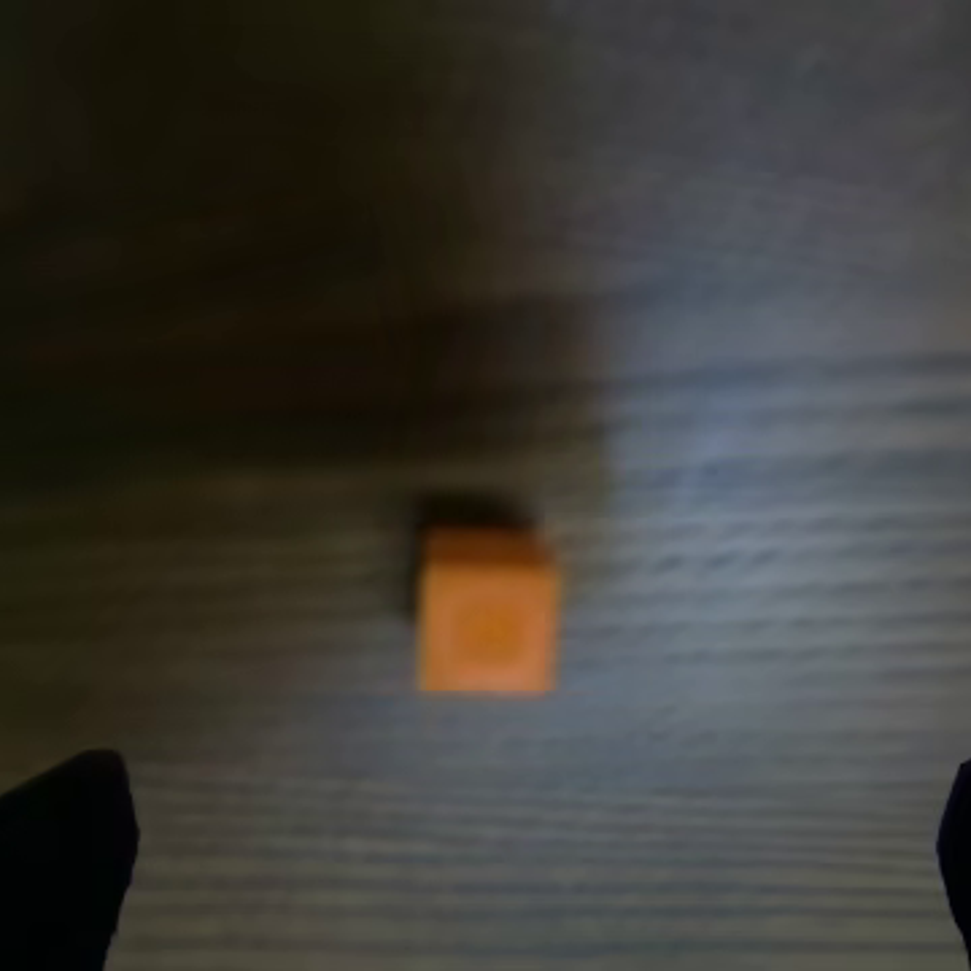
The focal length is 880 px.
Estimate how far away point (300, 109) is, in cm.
17.4
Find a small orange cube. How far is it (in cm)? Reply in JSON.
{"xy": [486, 578], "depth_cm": 17.5}
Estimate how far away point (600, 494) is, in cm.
19.7
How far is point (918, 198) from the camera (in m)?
0.19
